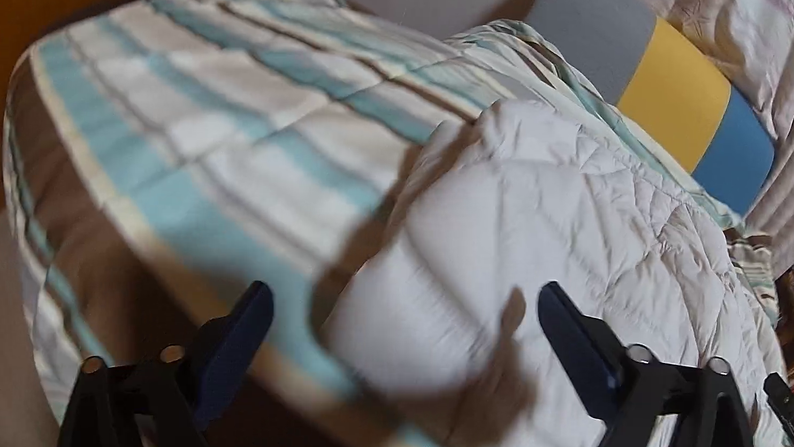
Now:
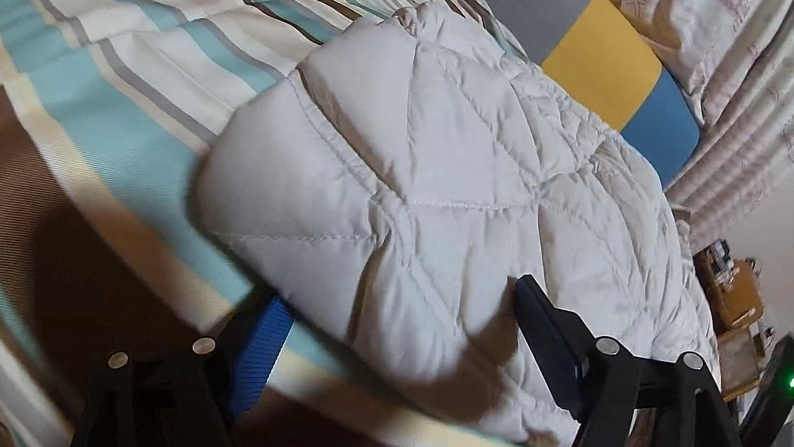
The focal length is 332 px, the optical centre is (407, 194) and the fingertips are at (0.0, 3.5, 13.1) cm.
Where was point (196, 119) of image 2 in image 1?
[304, 245]
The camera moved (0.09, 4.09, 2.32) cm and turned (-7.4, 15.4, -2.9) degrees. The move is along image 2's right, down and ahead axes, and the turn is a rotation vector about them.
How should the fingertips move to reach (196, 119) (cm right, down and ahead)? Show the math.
In image 1: (304, 245)
Lens distortion: too large to triangulate
Depth ≈ 14.5 cm
Right of the camera ≈ -11.1 cm
Down from the camera ≈ -3.9 cm
Offset = (right, down, depth) - fingertips = (-11.1, -3.9, 14.5) - (0.0, 3.5, 13.1) = (-11.1, -7.4, 1.4) cm
Would closing now pinch that exact spot? no
